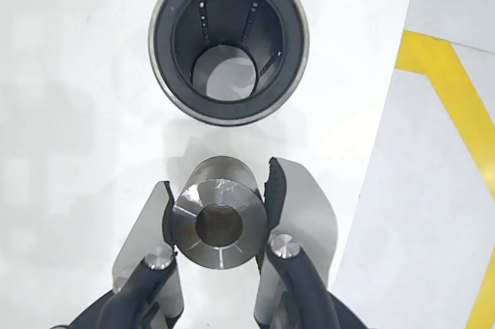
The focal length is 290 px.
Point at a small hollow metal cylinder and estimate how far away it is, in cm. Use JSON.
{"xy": [218, 214], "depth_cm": 10.4}
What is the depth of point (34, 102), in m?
0.160
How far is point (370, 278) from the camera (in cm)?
84.6
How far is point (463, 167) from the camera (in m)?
0.788
